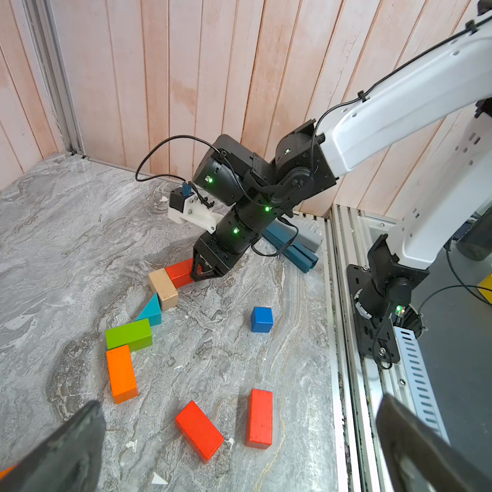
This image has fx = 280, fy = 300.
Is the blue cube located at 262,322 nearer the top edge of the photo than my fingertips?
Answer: Yep.
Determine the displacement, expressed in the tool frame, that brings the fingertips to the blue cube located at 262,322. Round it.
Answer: It's 0.04 m right, 0.21 m down and 0.29 m forward.
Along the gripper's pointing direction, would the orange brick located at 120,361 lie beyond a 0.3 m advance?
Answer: nope
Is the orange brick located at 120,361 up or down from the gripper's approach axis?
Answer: Shift down.
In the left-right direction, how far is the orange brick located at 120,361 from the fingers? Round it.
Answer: Maybe 0.16 m left.
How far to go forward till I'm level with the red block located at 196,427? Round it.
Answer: Approximately 0.15 m.
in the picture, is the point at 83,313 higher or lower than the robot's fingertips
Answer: The point at 83,313 is higher in the picture.
